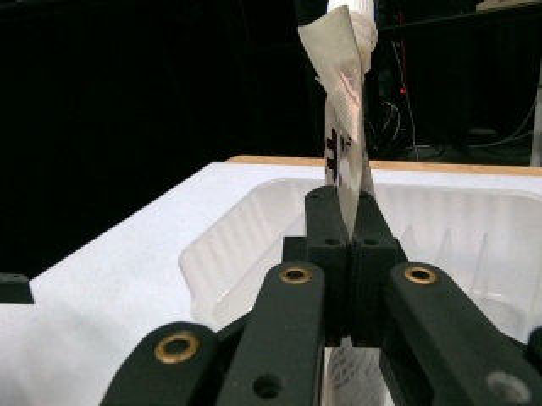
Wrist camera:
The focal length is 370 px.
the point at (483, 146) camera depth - 185.4 cm
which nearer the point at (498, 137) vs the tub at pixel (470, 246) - The tub at pixel (470, 246)
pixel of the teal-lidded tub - No teal-lidded tub visible
